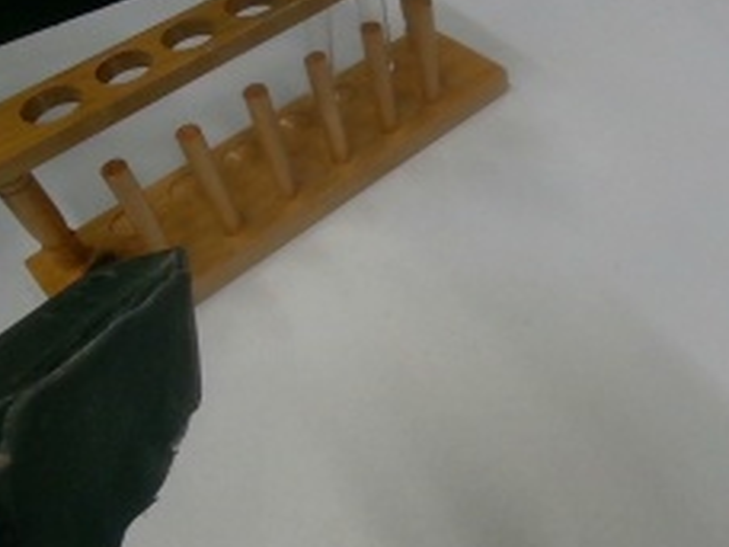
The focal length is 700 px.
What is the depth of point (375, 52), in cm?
30.9
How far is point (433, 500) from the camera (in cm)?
23.6
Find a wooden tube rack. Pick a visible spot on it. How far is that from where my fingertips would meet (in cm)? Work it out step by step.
Where the fingertips would meet: pixel (517, 276), depth ≈ 11.2 cm
Wooden tube rack: pixel (257, 180), depth ≈ 32.7 cm
Ahead = object depth - fingertip depth = 32.7 - 11.2 = 21.5 cm
Right of the fingertips ≈ -10.5 cm
Down from the fingertips ≈ -3.3 cm
Total distance = √(ahead² + right² + down²) = √(21.5² + (-10.5)² + (-3.3)²) = 24.2 cm
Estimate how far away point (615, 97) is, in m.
0.370
